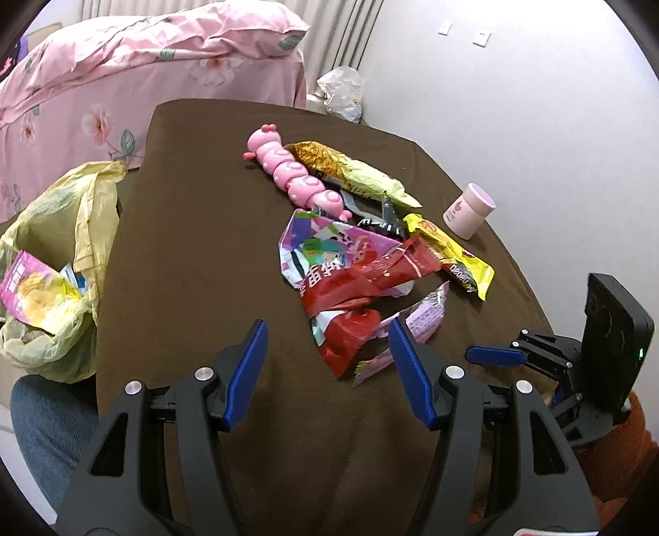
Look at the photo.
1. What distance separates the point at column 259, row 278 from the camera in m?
0.168 m
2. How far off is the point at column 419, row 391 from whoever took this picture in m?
0.070 m
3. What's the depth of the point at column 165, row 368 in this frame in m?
0.110 m
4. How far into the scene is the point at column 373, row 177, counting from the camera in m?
0.264 m
